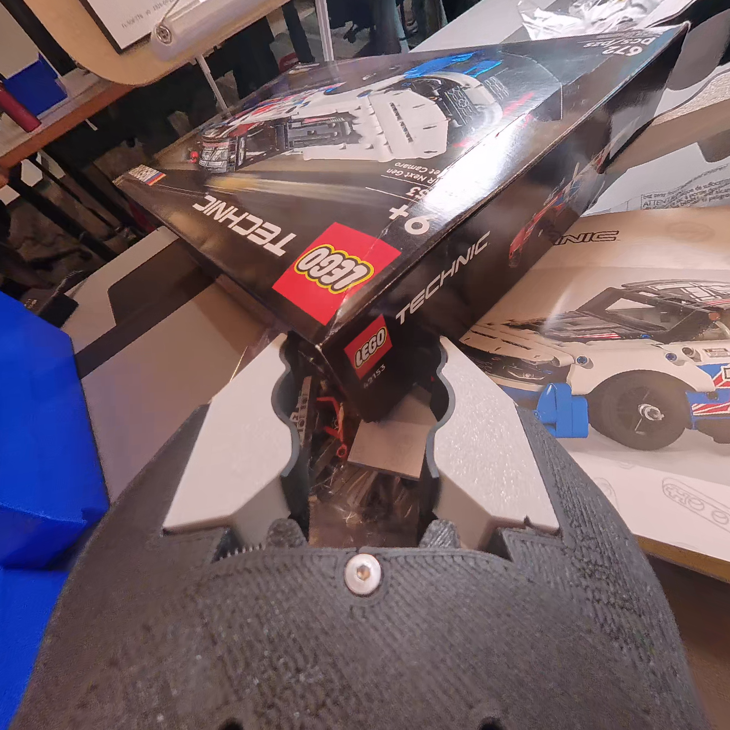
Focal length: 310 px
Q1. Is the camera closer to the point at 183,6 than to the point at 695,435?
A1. no

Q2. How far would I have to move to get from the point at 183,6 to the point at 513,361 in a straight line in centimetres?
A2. 38.9cm

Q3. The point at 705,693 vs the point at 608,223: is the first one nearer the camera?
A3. yes

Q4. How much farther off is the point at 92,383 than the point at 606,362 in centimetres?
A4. 18.4cm

